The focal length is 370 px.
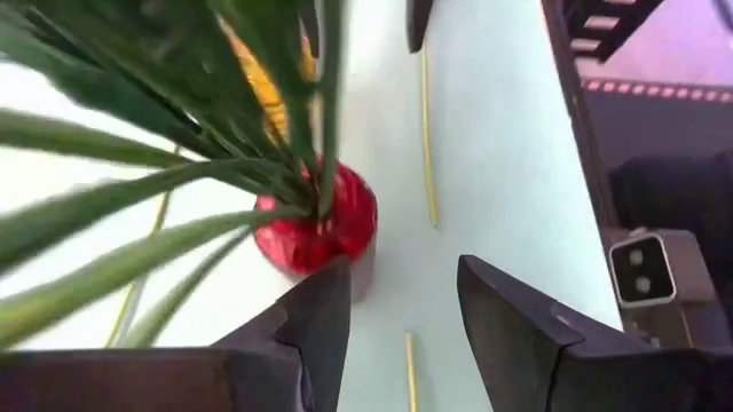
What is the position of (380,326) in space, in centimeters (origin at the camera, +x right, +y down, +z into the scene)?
(0.7, 7.6, 24.2)

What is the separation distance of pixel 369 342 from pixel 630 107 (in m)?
1.602

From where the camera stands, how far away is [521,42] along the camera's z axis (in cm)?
35.3

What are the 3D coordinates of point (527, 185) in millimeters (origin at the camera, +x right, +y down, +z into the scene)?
(124, -19, 293)

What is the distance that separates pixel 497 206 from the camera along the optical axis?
28.4 centimetres

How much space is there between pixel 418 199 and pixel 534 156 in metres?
0.108

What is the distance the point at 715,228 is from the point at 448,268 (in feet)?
1.873

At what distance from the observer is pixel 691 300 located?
0.219 metres

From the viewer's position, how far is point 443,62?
33.3cm

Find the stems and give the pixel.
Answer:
(229, 103)

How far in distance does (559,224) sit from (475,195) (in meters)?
0.068

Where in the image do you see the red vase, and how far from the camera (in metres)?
(318,228), 0.143 metres

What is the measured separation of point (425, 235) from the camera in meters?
0.269

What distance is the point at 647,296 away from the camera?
0.243 metres

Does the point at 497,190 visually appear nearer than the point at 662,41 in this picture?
Yes

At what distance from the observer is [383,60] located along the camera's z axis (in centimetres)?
32.7

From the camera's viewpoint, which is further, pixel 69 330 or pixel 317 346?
pixel 69 330

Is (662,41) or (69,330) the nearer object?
(69,330)

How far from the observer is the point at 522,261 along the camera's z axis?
26.9 centimetres
